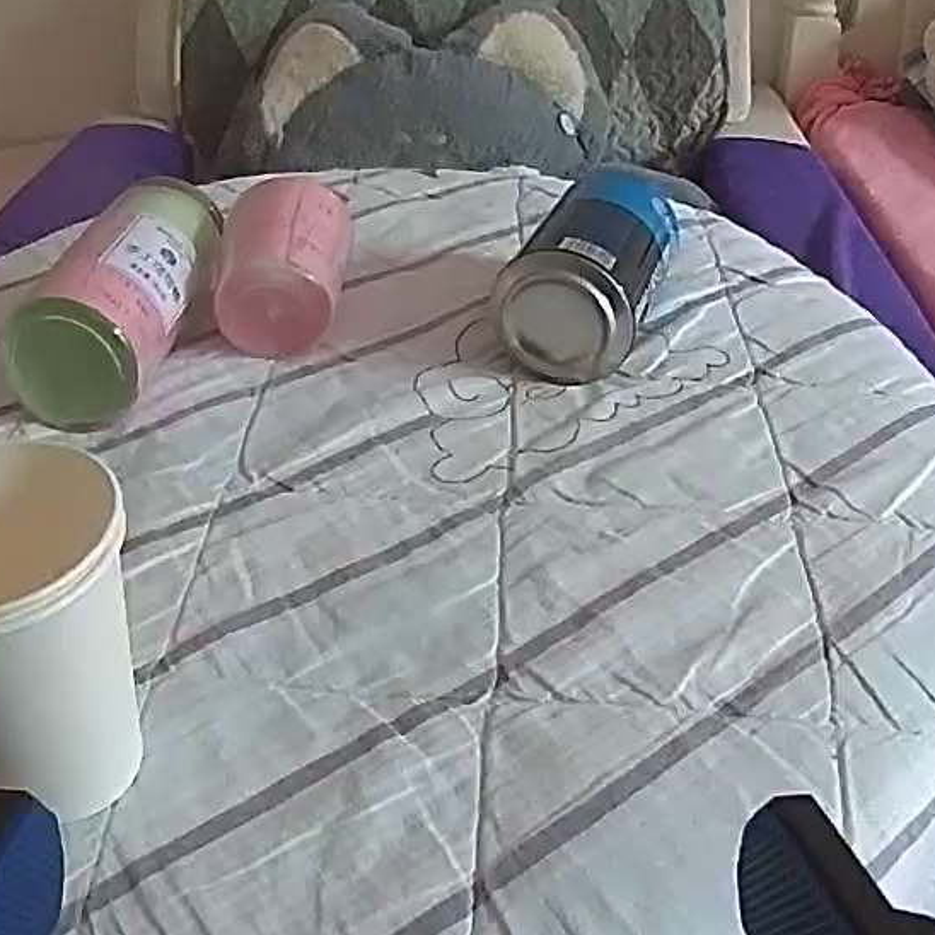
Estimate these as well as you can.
[request] The blue can seen at [570, 302] is fixed in place; which horizontal direction should the pink can seen at [287, 232] be shifted to reach it?
[reply] Right.
[request] If the robot picked up the grey plush cushion seen at [343, 87], which way would it have to carry it in the image to reach the pink can seen at [287, 232], down or up?
[reply] Down.
[request] Versus the blue can seen at [570, 302], is the grey plush cushion seen at [343, 87] further right or further left in the image?
[reply] Left.
[request] Would the robot find the blue can seen at [570, 302] narrow enough for its fingers, which open to 40mm?
[reply] No.
[request] Is the width of the pink can seen at [287, 232] greater than 40mm?
[reply] Yes.
[request] Within the camera frame, is the blue can seen at [570, 302] situated up or down from the grey plush cushion seen at [343, 87]?
[reply] Down.
